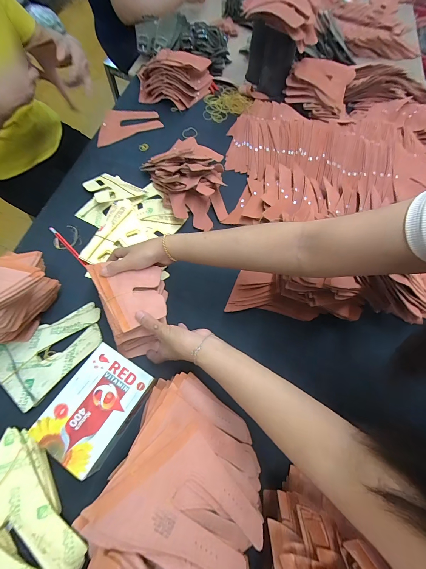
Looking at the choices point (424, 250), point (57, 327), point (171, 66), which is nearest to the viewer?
point (424, 250)

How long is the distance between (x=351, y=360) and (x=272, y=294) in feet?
0.697

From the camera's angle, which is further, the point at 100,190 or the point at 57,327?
the point at 100,190

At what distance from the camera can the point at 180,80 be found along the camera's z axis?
739mm

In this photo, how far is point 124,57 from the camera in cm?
112.1

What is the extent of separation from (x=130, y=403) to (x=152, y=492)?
0.130 meters

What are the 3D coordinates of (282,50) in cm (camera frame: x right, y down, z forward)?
(20.5, -68.5, 75.4)

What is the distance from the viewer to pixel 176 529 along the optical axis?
285mm

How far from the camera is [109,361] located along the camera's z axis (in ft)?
1.367

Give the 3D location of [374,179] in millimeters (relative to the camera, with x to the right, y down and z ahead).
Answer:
(388, -252, 617)

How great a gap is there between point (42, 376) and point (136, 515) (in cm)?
28.5

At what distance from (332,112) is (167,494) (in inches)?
36.78

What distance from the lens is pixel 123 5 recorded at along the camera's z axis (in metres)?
0.908

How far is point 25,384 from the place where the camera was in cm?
43.6

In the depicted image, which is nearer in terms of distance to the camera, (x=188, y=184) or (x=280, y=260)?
(x=280, y=260)

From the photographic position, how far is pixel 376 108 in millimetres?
760

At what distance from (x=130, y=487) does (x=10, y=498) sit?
0.748 feet

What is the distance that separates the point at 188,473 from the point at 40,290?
37.0cm

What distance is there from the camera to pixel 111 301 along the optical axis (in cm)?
42.5

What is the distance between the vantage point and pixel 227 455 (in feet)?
1.122

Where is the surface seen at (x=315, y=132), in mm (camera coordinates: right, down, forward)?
(262, -387, 656)

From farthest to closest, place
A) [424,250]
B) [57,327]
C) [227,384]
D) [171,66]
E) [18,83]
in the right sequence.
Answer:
[171,66] → [18,83] → [57,327] → [227,384] → [424,250]

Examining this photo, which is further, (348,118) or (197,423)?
(348,118)
